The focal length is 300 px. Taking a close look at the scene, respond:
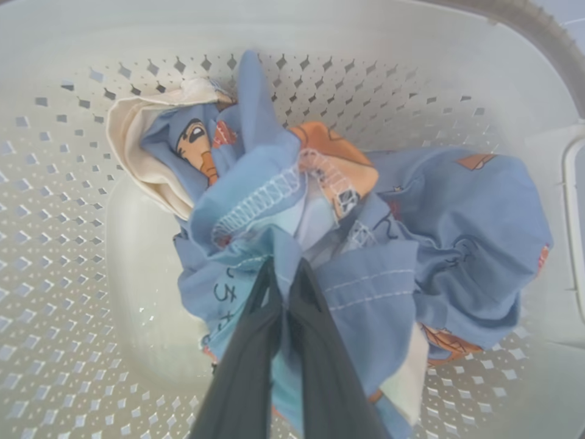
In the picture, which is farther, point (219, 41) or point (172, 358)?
point (172, 358)

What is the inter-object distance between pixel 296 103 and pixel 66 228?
0.149 meters

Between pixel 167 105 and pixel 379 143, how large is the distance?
0.136m

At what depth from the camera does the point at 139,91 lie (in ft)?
0.453

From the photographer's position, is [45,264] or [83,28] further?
[45,264]

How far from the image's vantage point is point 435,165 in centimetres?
16.5

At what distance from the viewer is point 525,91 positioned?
141 mm

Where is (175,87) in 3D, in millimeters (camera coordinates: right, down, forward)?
(-55, -62, 140)

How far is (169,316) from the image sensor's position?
0.754ft

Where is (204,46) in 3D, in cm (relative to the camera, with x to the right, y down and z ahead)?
(-3.8, -7.4, 12.7)

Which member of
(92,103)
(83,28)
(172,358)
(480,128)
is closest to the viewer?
(83,28)

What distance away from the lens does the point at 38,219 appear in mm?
150

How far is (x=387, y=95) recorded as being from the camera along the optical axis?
0.168 metres

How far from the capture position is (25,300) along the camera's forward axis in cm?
14.2

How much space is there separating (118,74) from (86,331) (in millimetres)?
151

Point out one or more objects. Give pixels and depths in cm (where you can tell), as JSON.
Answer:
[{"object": "basket", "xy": [57, 182], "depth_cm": 15.5}, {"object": "clothes", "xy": [283, 194]}]

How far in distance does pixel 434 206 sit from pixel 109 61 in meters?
0.164

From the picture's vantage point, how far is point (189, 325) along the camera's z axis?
23.2 centimetres
